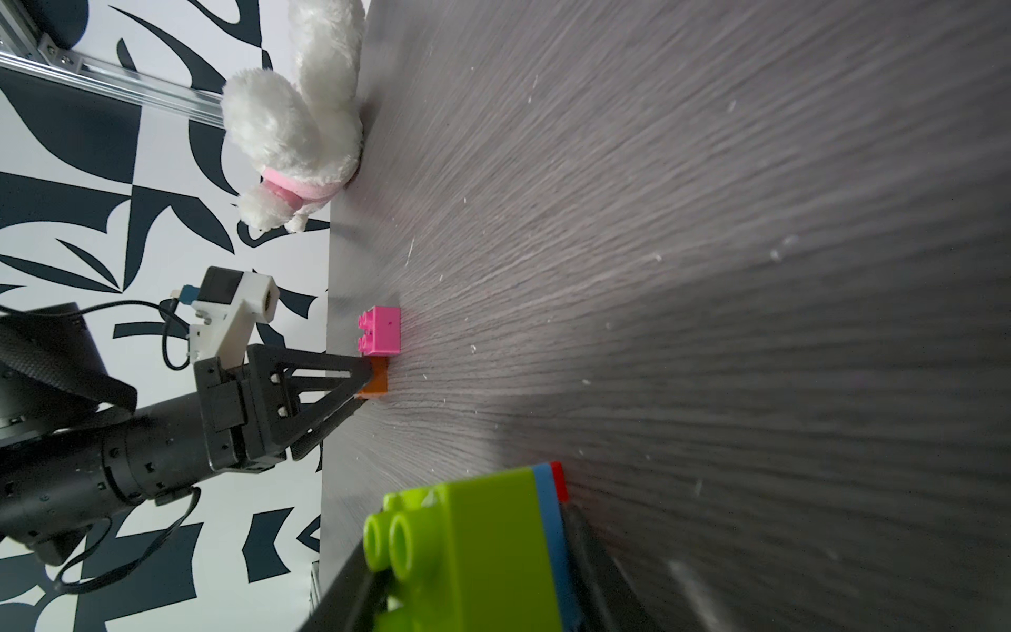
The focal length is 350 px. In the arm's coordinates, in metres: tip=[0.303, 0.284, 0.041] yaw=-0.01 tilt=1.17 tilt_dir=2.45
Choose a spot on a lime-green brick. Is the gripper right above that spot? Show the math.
Lime-green brick: pixel (433, 549)
Going straight down, the gripper lands at: (564, 505)
Offset right in the picture ≈ 0.022 m, ignoring height (the point only appears left of the landing spot because of the viewpoint)
Offset up in the picture ≈ 0.005 m, ignoring height (the point only appears below the landing spot because of the viewpoint)
Picture right, in the arm's axes = (cos(yaw), sin(yaw)) = (cos(-0.01), sin(-0.01)) = (1.000, -0.010)
Picture up, in the arm's axes = (-sin(yaw), cos(yaw)) = (0.010, 1.000)
Move = offset right × picture right + offset up × picture up = 0.022 × (1.000, -0.010) + 0.005 × (0.010, 1.000) = (0.022, 0.005) m
New position = tip + move = (0.303, 0.284) + (0.022, 0.005) = (0.325, 0.289) m
Length of the move = √(0.022² + 0.005²) = 0.023 m
Lined up (within 0.02 m)? 0.023 ≥ 0.02, so no
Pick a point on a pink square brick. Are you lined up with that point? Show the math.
Pink square brick: pixel (380, 321)
Going straight down, the gripper lands at: (564, 505)
Offset right in the picture ≈ -0.167 m
Offset up in the picture ≈ 0.071 m
Picture right, in the arm's axes = (cos(yaw), sin(yaw)) = (cos(-0.01), sin(-0.01)) = (1.000, -0.010)
Picture up, in the arm's axes = (-sin(yaw), cos(yaw)) = (0.010, 1.000)
Move = offset right × picture right + offset up × picture up = -0.167 × (1.000, -0.010) + 0.071 × (0.010, 1.000) = (-0.166, 0.073) m
New position = tip + move = (0.303, 0.284) + (-0.166, 0.073) = (0.137, 0.357) m
Length of the move = √((-0.166)² + 0.073²) = 0.181 m
Lined up (within 0.02 m)? 0.181 ≥ 0.02, so no
